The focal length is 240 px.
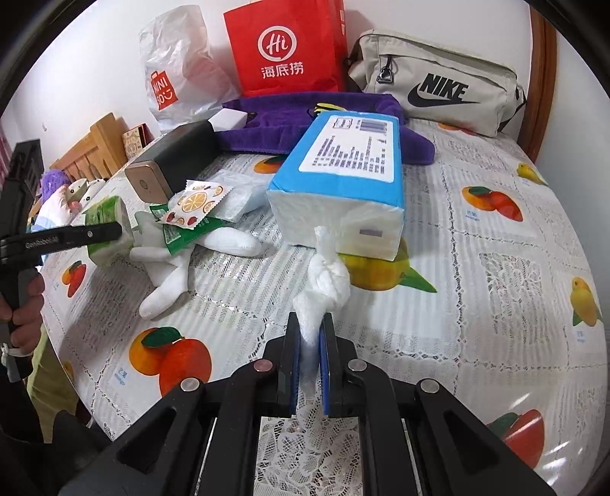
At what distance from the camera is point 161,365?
5.21 inches

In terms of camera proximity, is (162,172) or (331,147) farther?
(162,172)

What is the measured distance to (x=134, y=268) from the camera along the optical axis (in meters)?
0.194

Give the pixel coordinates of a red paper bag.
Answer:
[286,50]

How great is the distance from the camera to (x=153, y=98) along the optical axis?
393 millimetres

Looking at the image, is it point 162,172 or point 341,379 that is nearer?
point 341,379

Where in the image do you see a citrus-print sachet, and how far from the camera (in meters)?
[194,206], 0.199 meters

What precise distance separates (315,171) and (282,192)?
27 millimetres

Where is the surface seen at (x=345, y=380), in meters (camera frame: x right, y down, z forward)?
(0.012, 0.042, 0.073)

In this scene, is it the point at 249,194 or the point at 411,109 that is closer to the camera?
the point at 249,194

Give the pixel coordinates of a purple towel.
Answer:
(266, 126)

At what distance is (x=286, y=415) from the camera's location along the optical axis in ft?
0.209

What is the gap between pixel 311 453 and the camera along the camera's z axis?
0.308 ft

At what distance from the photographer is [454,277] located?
6.02 inches

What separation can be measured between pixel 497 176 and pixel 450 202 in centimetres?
13.0

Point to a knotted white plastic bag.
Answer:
[324, 275]

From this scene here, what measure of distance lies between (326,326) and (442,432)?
0.069 m

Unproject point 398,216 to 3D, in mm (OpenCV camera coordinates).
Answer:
(53, -26, 132)

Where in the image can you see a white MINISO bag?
(171,76)

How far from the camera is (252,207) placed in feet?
0.680

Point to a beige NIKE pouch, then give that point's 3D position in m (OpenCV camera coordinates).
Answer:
[438,84], at (0.229, -0.313, 0.286)

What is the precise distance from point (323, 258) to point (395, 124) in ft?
0.535

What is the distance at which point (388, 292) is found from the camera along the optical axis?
153mm
